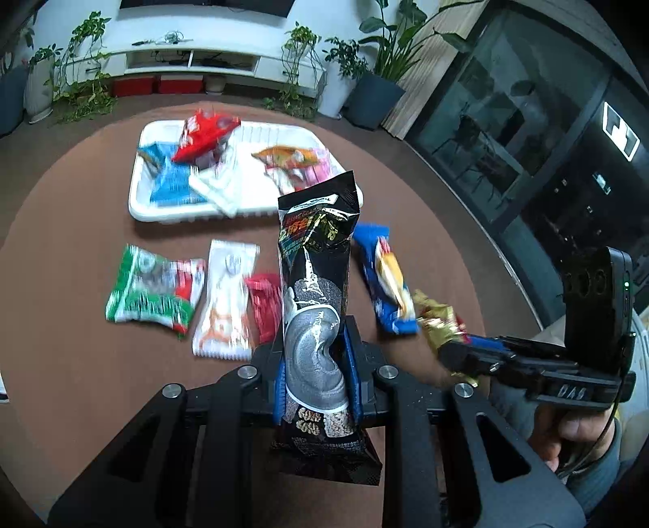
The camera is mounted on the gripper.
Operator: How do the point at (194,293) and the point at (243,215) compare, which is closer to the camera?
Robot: point at (194,293)
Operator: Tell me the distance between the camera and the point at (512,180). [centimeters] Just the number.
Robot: 207.8
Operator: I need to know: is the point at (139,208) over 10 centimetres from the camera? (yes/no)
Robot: Yes.
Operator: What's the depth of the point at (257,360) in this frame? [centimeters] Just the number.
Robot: 8.1
